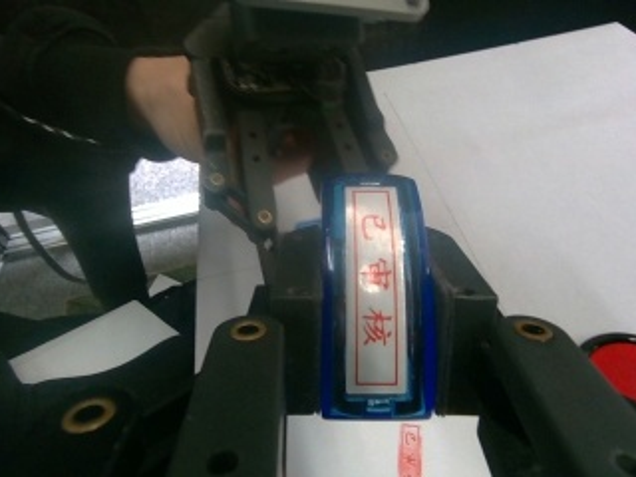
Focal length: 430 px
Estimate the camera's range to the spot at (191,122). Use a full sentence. The depth of the spot at (191,122) is 214 millimeters.
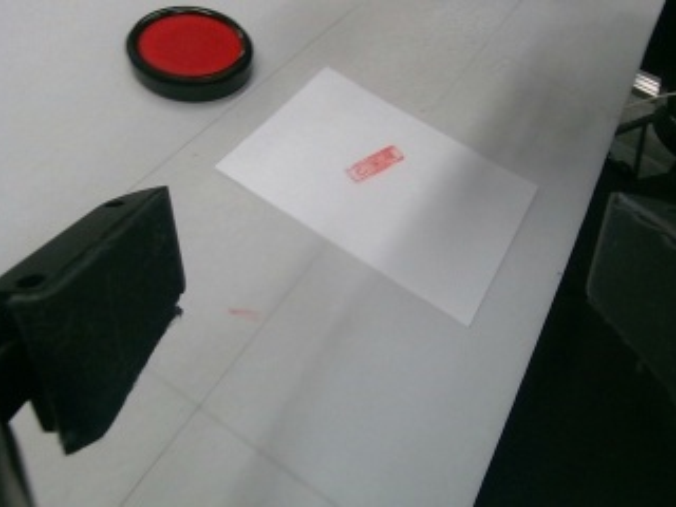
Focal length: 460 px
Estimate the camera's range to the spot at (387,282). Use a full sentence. The depth of the spot at (387,282) is 217 millimeters.
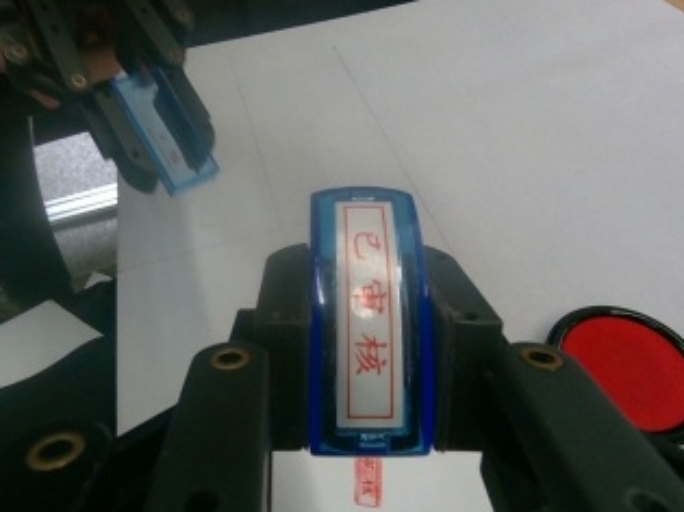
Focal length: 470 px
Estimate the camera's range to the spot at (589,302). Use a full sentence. The depth of the spot at (589,302) is 259 millimeters.
